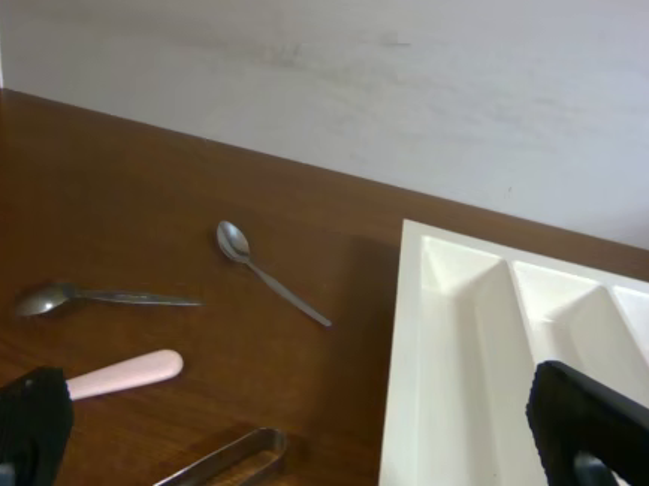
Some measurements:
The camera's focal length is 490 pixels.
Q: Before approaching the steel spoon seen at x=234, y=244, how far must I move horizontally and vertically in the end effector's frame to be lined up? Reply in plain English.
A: The alignment correction needed for the steel spoon seen at x=234, y=244 in the gripper's frame is 0.063 m to the left and 0.142 m down.
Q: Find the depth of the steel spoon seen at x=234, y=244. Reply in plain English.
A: By my estimate, the steel spoon seen at x=234, y=244 is 0.438 m from the camera.
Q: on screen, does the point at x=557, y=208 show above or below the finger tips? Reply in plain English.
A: The point at x=557, y=208 appears above the finger tips in the frame.
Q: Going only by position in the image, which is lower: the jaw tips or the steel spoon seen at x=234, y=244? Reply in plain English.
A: The jaw tips are lower in the image.
